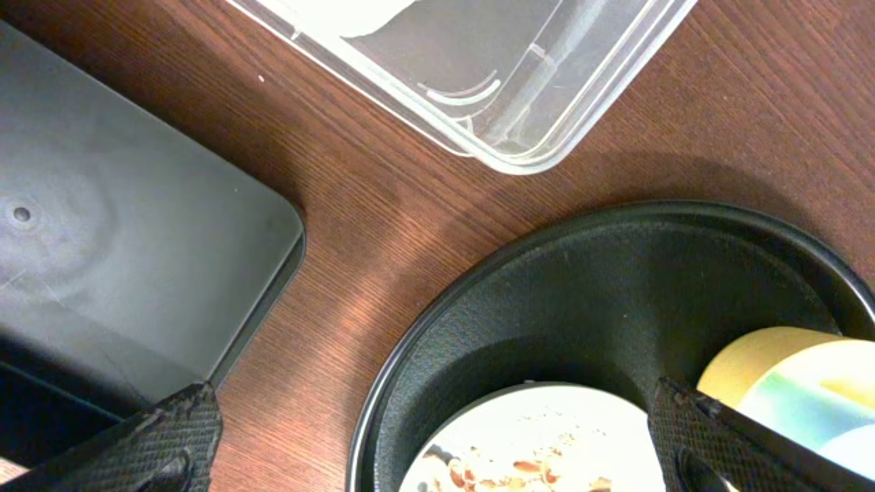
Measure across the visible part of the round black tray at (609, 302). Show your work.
True size ≈ 28.0 cm
Opposite edges: (371, 391), (825, 246)
Apparent size = √((825 − 371)² + (391 − 246)²) = 477 px
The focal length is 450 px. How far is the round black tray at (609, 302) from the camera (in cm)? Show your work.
Distance = focal length × true size ÷ apparent size = 450 × 28.0 ÷ 477 = 26.4 cm
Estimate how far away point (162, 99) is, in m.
0.23
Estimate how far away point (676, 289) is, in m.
0.27
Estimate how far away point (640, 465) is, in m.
0.29
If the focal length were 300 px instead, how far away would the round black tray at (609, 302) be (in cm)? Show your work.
Distance = focal length × true size ÷ apparent size = 300 × 28.0 ÷ 477 = 17.6 cm
